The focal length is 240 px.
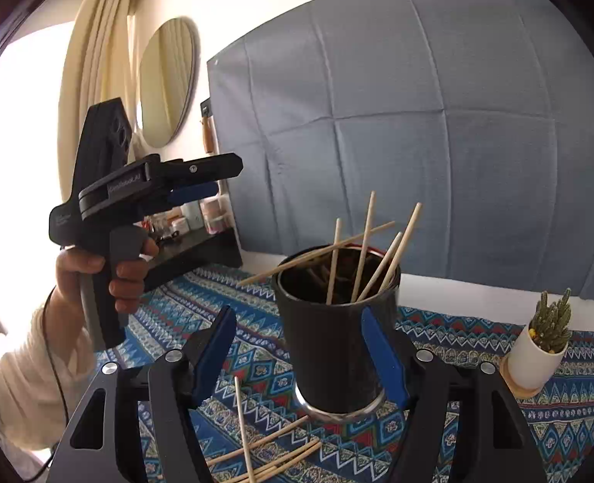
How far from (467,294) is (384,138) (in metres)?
0.326

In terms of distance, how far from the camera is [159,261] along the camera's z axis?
1.823 feet

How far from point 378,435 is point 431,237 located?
0.330 m

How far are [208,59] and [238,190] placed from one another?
17.20 inches

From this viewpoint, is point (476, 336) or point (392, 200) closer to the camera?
point (476, 336)

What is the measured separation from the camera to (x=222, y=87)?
0.531m

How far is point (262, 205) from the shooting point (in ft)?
1.981

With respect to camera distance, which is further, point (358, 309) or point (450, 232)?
point (450, 232)

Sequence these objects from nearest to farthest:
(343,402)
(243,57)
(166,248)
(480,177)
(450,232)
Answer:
1. (343,402)
2. (480,177)
3. (450,232)
4. (243,57)
5. (166,248)

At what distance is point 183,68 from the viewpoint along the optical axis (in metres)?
0.582

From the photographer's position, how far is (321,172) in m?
0.465

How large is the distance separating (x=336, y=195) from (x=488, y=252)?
1.037ft

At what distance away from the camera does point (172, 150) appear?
783mm

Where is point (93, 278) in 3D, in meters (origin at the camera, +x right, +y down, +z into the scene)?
(-0.161, 0.028, 0.134)

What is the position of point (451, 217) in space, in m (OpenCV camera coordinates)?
(0.262, -0.043, 0.340)

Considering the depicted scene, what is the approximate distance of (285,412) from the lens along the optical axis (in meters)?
0.216

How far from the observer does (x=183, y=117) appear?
675 millimetres

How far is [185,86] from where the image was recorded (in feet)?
1.990

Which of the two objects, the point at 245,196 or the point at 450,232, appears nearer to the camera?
the point at 450,232

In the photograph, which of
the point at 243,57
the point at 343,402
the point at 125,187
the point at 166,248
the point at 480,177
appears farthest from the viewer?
the point at 166,248

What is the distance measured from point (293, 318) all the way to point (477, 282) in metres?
0.383

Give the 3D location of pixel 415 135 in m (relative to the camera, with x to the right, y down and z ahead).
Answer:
(0.195, -0.177, 0.328)

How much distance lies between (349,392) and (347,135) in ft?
1.317
